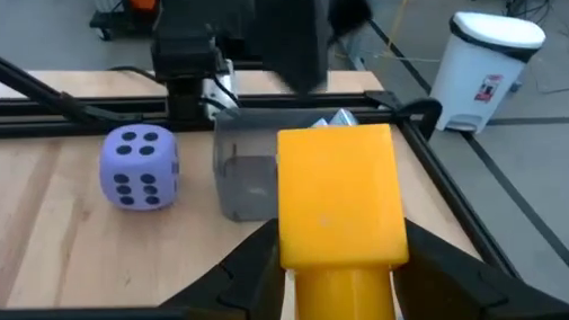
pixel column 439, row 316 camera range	7 centimeters.
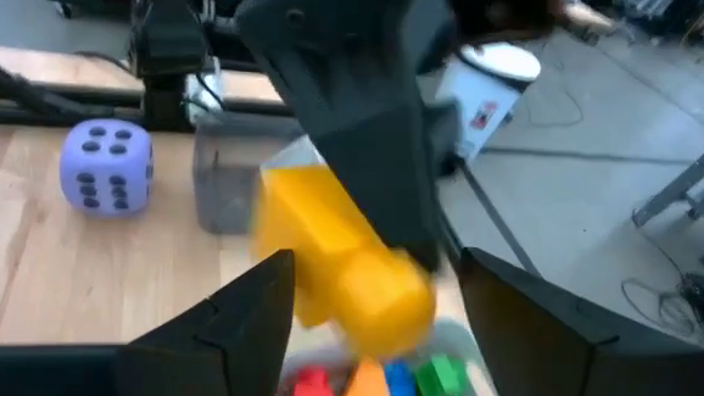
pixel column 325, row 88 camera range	11 centimeters.
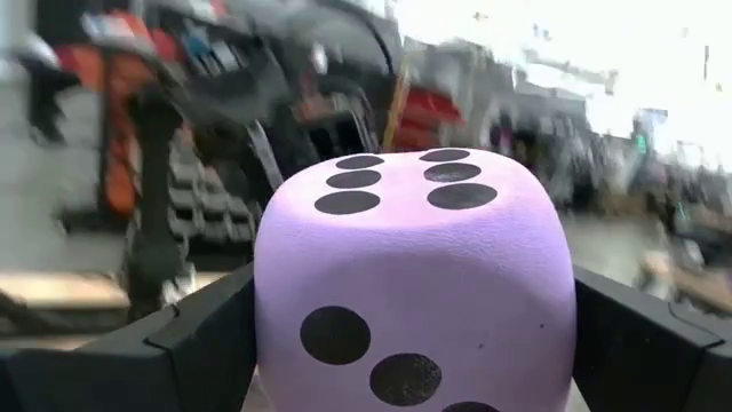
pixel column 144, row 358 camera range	5 centimeters.
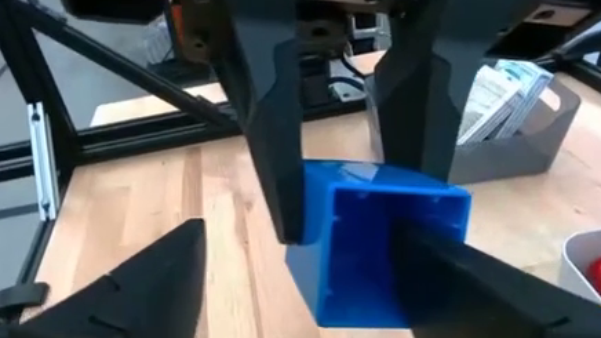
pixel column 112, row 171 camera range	59 centimeters.
